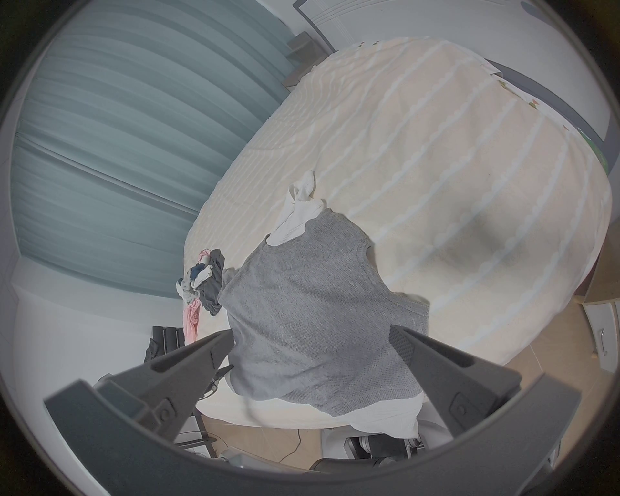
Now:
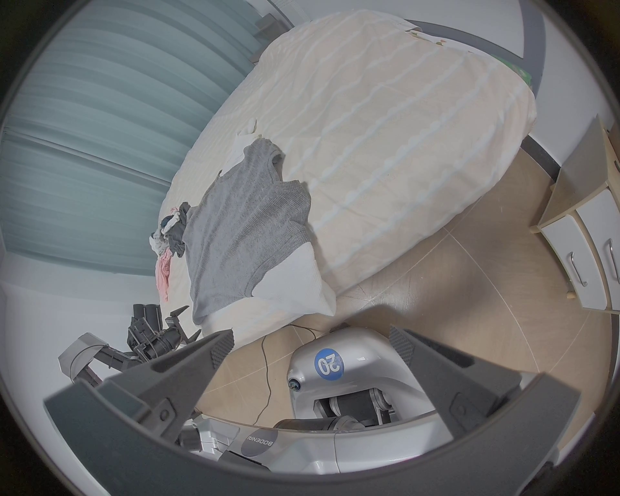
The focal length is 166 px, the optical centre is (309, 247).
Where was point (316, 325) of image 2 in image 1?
hidden
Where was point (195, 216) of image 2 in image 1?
[235, 283]
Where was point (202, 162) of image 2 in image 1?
[236, 205]
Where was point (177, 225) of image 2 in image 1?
[210, 282]
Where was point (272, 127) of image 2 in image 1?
[345, 196]
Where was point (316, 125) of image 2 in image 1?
[420, 219]
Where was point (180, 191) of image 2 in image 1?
[209, 229]
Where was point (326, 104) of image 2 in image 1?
[431, 185]
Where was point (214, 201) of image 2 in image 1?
[262, 276]
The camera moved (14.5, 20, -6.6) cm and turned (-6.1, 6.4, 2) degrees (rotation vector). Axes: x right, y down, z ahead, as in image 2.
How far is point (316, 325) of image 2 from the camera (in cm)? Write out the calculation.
In image 1: hidden, so can't triangulate
Estimated depth ≈ 72.9 cm
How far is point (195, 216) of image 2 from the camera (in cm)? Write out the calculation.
In image 1: (235, 283)
Lens distortion: too large to triangulate
Estimated depth ≈ 58.2 cm
